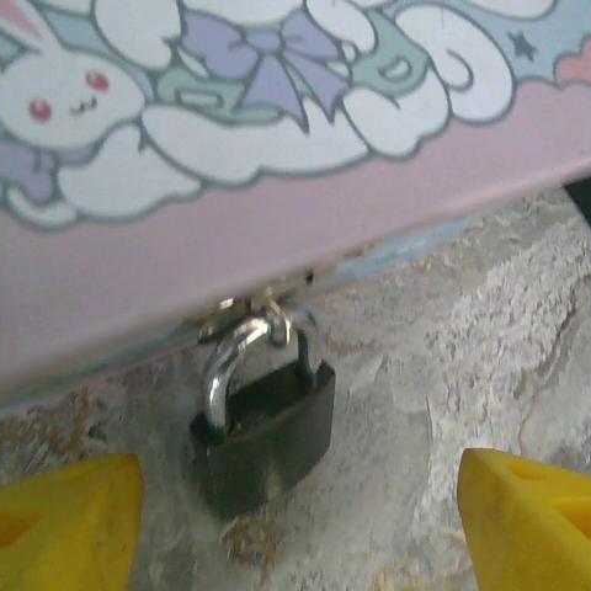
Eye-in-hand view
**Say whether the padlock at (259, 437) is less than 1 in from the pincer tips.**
Yes.

